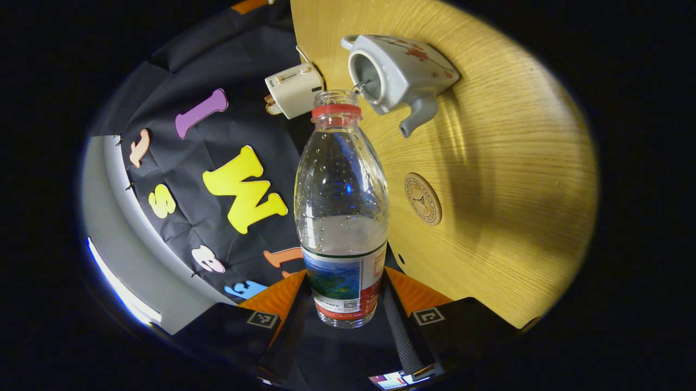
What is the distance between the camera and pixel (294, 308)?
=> Approx. 7.7 cm
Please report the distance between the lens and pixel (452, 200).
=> Approx. 20.4 cm
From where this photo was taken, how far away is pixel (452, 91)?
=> Approx. 10.4 cm
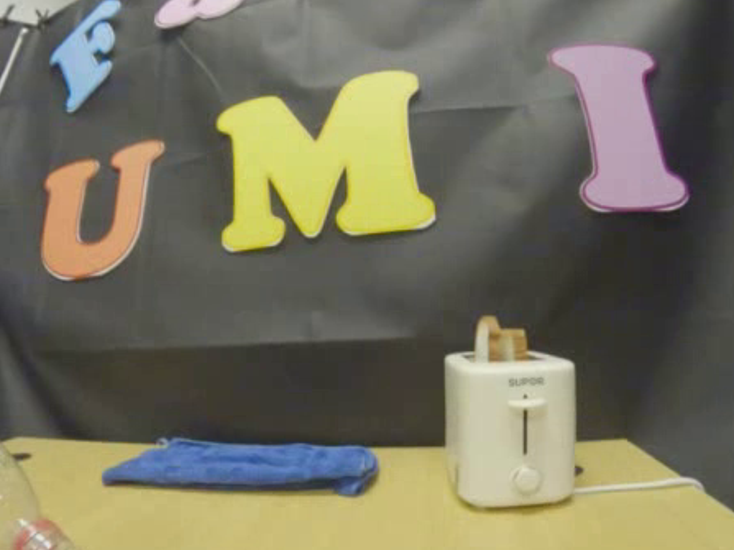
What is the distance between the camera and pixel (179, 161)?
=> Approx. 101.2 cm
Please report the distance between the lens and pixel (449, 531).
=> Approx. 45.0 cm
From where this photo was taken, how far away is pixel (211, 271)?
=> Approx. 93.0 cm
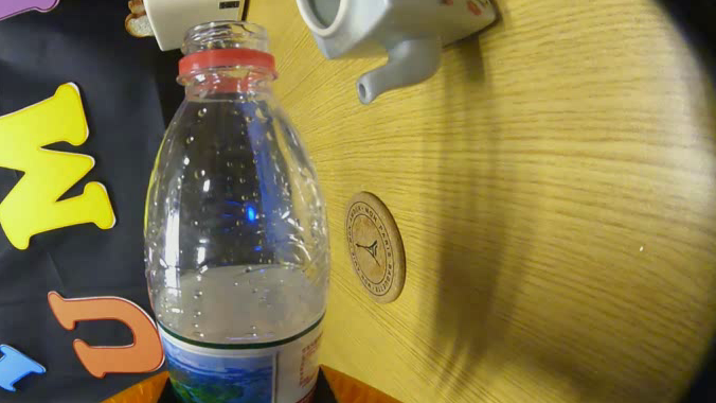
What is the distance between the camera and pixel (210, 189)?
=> Approx. 8.2 cm
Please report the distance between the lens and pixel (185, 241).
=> Approx. 8.0 cm
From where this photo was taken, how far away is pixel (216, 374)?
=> Approx. 8.1 cm
